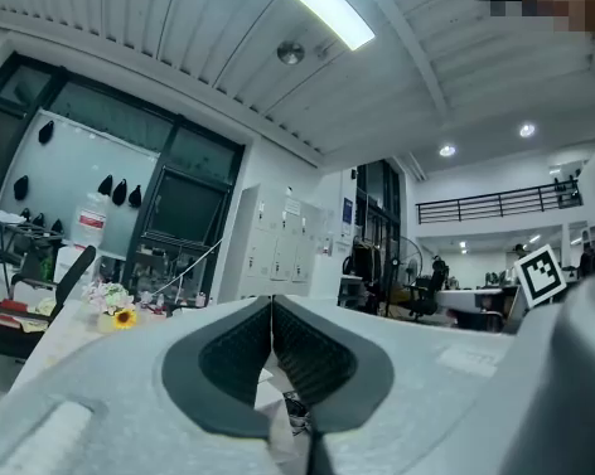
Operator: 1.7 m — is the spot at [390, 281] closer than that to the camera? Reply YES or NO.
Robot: NO
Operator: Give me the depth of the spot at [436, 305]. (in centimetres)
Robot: 270
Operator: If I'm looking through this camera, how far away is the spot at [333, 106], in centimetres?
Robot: 186
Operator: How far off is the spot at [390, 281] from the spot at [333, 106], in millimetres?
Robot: 2530
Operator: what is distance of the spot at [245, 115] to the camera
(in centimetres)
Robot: 199
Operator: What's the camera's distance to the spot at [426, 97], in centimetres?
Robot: 148
